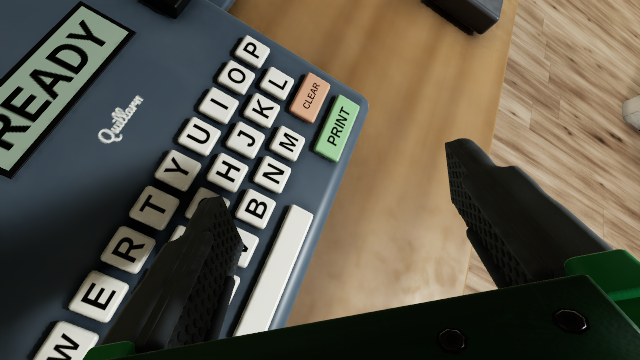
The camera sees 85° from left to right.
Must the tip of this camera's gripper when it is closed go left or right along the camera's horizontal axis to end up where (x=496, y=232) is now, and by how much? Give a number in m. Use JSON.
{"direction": "right", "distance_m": 0.045}

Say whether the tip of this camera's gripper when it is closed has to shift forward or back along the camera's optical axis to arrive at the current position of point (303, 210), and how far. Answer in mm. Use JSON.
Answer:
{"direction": "forward", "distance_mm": 62}

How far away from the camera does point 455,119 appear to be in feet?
1.201

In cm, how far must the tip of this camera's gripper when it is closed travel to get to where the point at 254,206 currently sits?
6.9

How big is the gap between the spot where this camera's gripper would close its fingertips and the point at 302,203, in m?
0.071

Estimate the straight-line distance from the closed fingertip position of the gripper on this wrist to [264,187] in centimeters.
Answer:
7.5

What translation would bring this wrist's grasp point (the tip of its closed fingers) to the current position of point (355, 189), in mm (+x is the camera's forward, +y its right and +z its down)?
(144, 23, 0)

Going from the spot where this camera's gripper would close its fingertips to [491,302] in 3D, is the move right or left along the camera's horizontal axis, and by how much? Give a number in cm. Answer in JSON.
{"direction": "right", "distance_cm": 2.2}

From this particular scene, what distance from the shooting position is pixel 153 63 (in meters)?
0.212

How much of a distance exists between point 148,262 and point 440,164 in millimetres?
265

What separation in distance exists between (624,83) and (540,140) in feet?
3.480

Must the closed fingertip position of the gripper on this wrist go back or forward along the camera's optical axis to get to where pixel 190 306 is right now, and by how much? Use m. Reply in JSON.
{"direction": "back", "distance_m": 0.043}

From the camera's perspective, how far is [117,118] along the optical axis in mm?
195

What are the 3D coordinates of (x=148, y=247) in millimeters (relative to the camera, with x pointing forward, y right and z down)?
(178, -87, 34)

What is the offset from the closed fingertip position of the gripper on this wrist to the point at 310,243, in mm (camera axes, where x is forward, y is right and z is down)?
(64, -13, 32)

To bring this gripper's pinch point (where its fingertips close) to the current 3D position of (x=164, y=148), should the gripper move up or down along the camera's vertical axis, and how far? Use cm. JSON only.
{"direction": "up", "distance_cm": 2.5}

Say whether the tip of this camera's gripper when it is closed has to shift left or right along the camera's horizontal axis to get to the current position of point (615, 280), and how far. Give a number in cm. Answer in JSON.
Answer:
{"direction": "right", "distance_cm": 4.9}

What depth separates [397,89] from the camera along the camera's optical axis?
0.348 meters

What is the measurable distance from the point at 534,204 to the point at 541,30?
252.0 cm

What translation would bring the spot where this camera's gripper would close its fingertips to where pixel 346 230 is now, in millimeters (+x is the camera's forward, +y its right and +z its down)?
(130, 14, 33)
